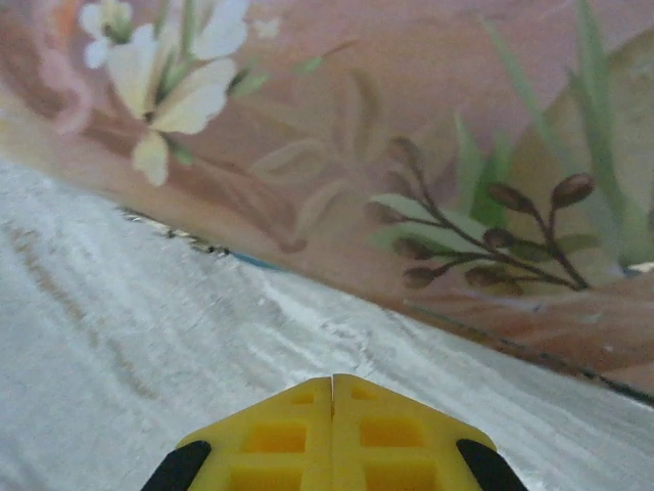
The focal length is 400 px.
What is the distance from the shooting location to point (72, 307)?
0.641ft

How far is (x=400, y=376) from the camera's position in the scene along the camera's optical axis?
0.458 ft

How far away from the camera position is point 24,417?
21.1 centimetres

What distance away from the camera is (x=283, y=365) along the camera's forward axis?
0.510 ft

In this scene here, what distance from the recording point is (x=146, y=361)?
0.590 feet

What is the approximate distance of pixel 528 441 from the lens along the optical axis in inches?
4.95

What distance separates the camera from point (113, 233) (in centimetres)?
18.4

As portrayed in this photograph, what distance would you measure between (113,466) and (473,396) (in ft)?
0.563

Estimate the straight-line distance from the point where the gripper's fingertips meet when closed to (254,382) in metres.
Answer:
0.076

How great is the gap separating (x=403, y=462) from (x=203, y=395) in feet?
0.432

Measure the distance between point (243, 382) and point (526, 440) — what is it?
0.104 m

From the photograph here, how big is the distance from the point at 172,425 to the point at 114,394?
0.114ft

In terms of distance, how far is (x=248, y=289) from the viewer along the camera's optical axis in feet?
0.524

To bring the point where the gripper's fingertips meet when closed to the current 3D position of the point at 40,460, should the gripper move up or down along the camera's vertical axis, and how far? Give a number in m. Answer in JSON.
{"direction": "down", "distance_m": 0.077}

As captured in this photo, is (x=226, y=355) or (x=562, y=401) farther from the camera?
(x=226, y=355)

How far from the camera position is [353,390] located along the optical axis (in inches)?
3.20

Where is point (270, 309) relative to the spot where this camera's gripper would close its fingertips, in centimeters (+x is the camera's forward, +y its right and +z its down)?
(6.3, -2.4, -1.1)

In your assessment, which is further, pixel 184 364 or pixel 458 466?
pixel 184 364

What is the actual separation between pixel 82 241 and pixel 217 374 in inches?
3.72

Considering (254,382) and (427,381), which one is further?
(254,382)

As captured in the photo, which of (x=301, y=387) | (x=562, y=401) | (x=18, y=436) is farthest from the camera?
(x=18, y=436)

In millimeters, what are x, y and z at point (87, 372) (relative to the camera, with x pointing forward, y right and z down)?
(193, -118, 62)

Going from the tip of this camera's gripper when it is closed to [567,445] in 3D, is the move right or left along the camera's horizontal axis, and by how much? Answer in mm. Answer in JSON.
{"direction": "right", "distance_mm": 73}

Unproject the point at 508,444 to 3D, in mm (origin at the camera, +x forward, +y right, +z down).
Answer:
(128, 58, 64)

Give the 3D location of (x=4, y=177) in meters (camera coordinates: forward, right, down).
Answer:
(0.209, -0.172, -0.036)

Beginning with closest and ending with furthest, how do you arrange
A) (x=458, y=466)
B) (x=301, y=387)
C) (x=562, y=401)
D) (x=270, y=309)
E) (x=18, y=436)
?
1. (x=458, y=466)
2. (x=301, y=387)
3. (x=562, y=401)
4. (x=270, y=309)
5. (x=18, y=436)

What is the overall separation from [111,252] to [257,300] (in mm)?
79
